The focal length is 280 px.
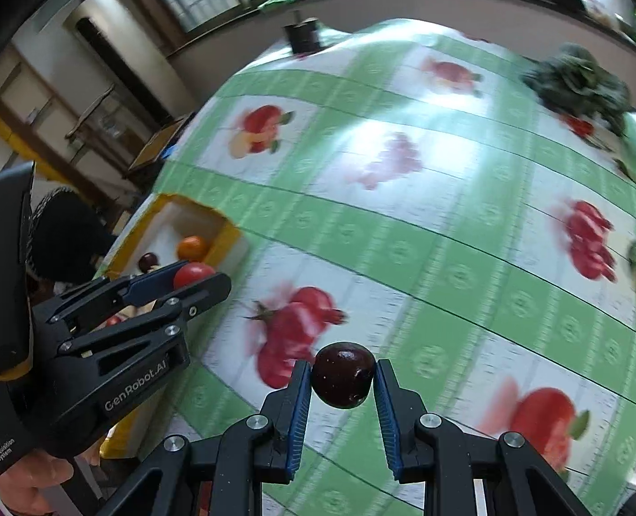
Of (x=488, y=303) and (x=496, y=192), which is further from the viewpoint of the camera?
(x=496, y=192)

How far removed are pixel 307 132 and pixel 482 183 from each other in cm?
21.5

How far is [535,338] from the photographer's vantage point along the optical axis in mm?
150

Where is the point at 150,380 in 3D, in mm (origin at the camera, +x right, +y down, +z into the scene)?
(-67, 45, 87)

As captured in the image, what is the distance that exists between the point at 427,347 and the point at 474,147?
0.22 metres

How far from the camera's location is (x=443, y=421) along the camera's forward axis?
65mm

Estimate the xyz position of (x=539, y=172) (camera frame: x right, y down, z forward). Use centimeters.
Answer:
(22.1, -9.8, 20.9)

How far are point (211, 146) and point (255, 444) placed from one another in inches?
15.75

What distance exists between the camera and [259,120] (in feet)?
1.15

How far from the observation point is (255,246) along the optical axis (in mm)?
276

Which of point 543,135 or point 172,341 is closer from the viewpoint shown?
point 172,341

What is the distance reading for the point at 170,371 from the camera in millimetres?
96

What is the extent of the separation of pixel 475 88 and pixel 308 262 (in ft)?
1.11

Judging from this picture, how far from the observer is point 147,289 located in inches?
6.27

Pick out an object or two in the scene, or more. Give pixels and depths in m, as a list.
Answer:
- green checked tablecloth [425, 267]: 0.206 m
- dark round cherry [344, 380]: 0.103 m

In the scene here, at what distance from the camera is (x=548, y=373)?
135 millimetres

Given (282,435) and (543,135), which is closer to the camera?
(282,435)

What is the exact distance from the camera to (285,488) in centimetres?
15.7
